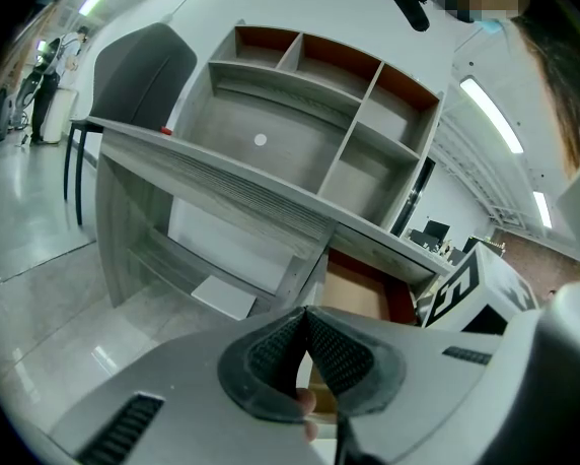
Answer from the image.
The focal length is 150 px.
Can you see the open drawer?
yes

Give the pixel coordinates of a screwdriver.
not in this picture

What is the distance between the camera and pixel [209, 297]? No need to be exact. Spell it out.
forty-six centimetres

